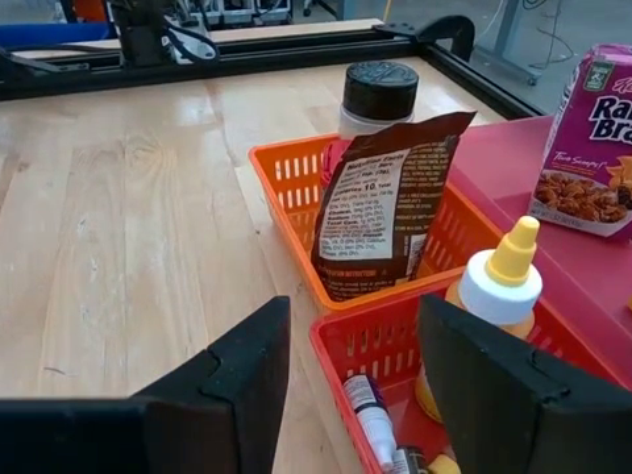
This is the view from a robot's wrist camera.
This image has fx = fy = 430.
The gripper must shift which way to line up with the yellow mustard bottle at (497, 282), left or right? Right
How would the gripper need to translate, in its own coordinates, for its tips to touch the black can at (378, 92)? 2.8 centimeters to the right / 4.8 centimeters up / 16.3 centimeters forward
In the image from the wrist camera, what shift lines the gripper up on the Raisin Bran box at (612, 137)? 18.3 centimeters to the right / 2.1 centimeters up
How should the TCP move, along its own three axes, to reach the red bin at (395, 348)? 3.2 centimeters to the right / 7.2 centimeters down / 8.7 centimeters forward
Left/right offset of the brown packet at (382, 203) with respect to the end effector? 2.5 centimeters to the right
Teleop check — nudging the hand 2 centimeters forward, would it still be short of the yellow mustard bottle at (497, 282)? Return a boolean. True
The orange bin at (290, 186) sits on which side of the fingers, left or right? Left
